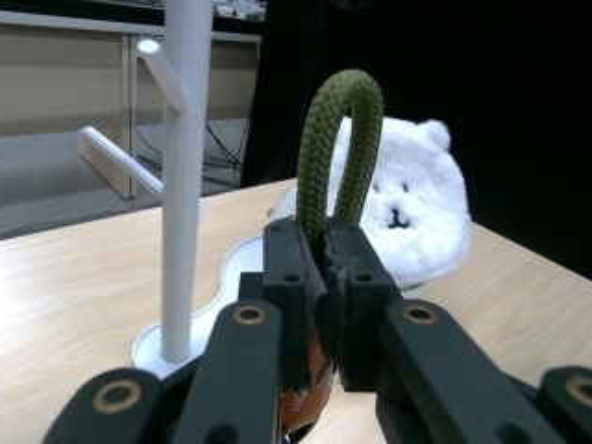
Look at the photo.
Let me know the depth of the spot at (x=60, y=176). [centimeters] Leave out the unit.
178.5
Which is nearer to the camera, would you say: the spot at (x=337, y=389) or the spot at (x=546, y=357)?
spot at (x=337, y=389)
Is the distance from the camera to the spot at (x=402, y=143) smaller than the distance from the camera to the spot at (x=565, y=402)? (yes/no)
no
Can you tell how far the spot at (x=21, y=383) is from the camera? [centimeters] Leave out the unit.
24.7
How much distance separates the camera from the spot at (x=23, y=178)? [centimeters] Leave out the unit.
171.4
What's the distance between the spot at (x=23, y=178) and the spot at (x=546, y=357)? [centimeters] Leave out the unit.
199.2
